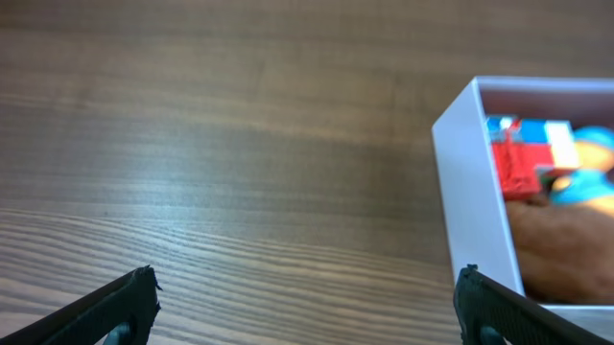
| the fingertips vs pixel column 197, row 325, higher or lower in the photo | higher |
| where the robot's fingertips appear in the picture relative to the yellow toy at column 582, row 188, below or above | below |
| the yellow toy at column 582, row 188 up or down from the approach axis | down |
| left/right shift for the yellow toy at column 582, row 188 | 268 millimeters right |
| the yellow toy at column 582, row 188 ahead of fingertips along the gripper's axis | 193 millimeters |
